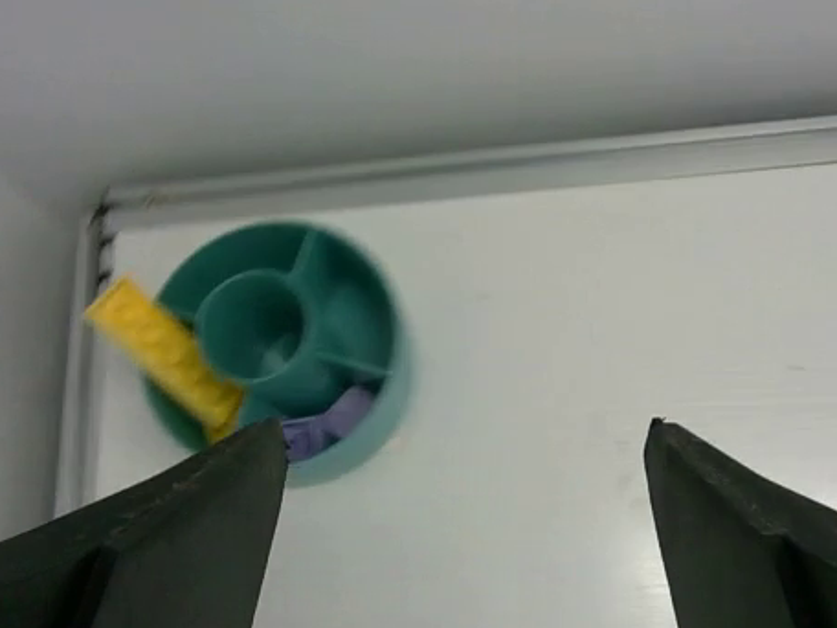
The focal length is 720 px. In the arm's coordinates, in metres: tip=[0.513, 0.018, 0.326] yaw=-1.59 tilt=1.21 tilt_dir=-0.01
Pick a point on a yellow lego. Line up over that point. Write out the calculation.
Yellow lego: at (127, 316)
Where the gripper would land: (503, 550)
Gap right in the picture ≈ -0.198 m
Gap up in the picture ≈ 0.116 m
Picture right, in the arm's axes = (cos(yaw), sin(yaw)) = (cos(-1.59), sin(-1.59)) = (-0.019, -1.000)
Picture up, in the arm's axes = (-sin(yaw), cos(yaw)) = (1.000, -0.019)
Move = gap right × picture right + gap up × picture up = -0.198 × (-0.019, -1.000) + 0.116 × (1.000, -0.019) = (0.120, 0.196) m
Goal = tip + move = (0.513, 0.018) + (0.120, 0.196) = (0.633, 0.214) m
Distance to move = √(0.120² + 0.196²) = 0.230 m
Lined up already (within 0.02 m)? 0.230 ≥ 0.02, so no
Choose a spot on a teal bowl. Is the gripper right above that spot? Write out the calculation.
Teal bowl: at (355, 344)
Where the gripper would land: (503, 550)
Gap right in the picture ≈ -0.092 m
Gap up in the picture ≈ 0.128 m
Picture right, in the arm's axes = (cos(yaw), sin(yaw)) = (cos(-1.59), sin(-1.59)) = (-0.019, -1.000)
Picture up, in the arm's axes = (-sin(yaw), cos(yaw)) = (1.000, -0.019)
Move = gap right × picture right + gap up × picture up = -0.092 × (-0.019, -1.000) + 0.128 × (1.000, -0.019) = (0.130, 0.090) m
Goal = tip + move = (0.513, 0.018) + (0.130, 0.090) = (0.643, 0.108) m
Distance to move = √(0.130² + 0.090²) = 0.158 m
Lined up (within 0.02 m)? 0.158 ≥ 0.02, so no
